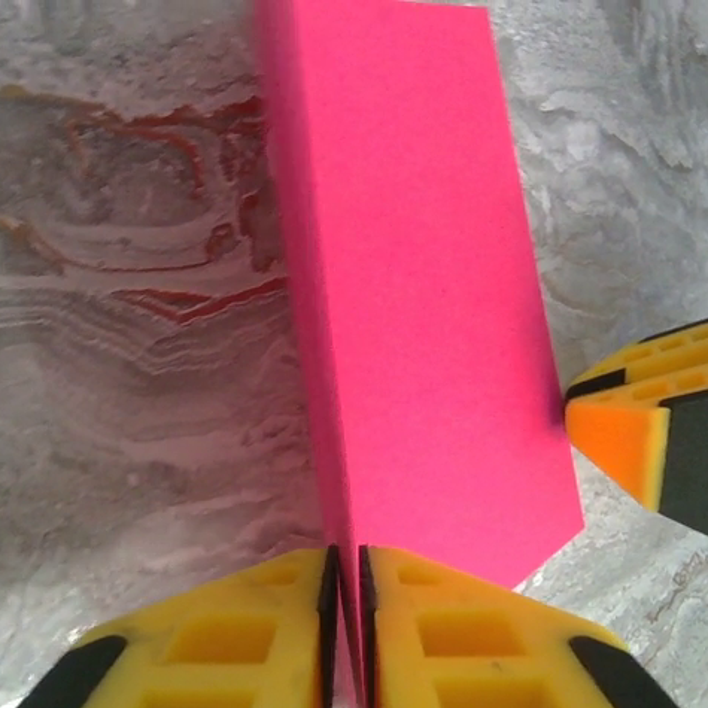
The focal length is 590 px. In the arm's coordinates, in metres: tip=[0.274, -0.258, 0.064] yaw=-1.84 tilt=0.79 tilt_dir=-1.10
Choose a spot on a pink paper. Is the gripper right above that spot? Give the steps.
Pink paper: at (443, 455)
Going straight down, the gripper lands at: (213, 520)
Error right in the picture ≈ 0.072 m
Error up in the picture ≈ 0.010 m
Picture right, in the arm's axes = (cos(yaw), sin(yaw)) = (cos(-1.84), sin(-1.84)) = (-0.266, -0.964)
Picture up, in the arm's axes = (-sin(yaw), cos(yaw)) = (0.964, -0.266)
Move = error right × picture right + error up × picture up = 0.072 × (-0.266, -0.964) + 0.010 × (0.964, -0.266) = (-0.010, -0.072) m
Goal = tip + move = (0.274, -0.258) + (-0.010, -0.072) = (0.264, -0.330) m
Length of the move = √((-0.010)² + (-0.072)²) = 0.073 m
Lined up (within 0.02 m)? 0.073 ≥ 0.02, so no
